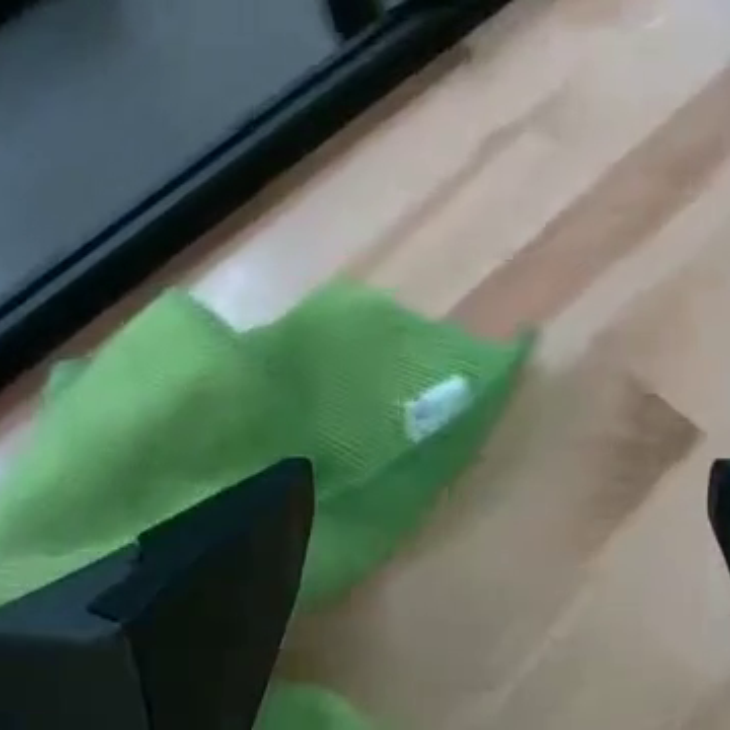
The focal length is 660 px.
> what's the forward distance to the cloth at pixel (203, 416) from the fingertips along the gripper's axis
(Unit: centimeters) Round it. Reply in plain English.
Looks like 7 centimetres.
> Give the lateral move that would center the gripper on the cloth at pixel (203, 416). (Unit: centimeters) Round it. Reply in plain English.
8 centimetres left, roughly.
